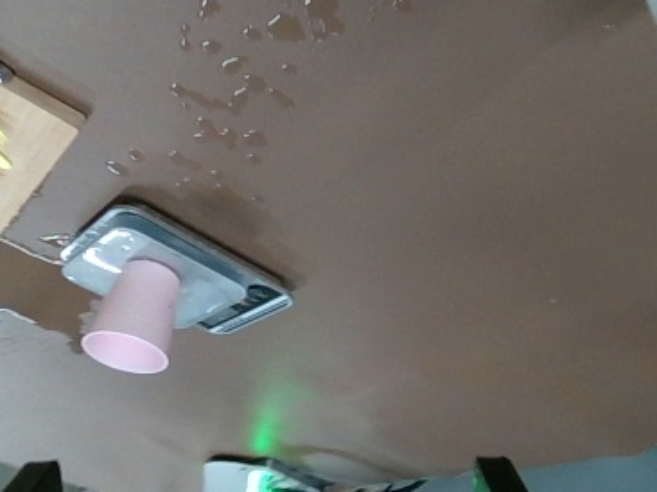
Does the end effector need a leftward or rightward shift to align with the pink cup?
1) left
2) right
1
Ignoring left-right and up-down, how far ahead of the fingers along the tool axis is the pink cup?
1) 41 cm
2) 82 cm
1
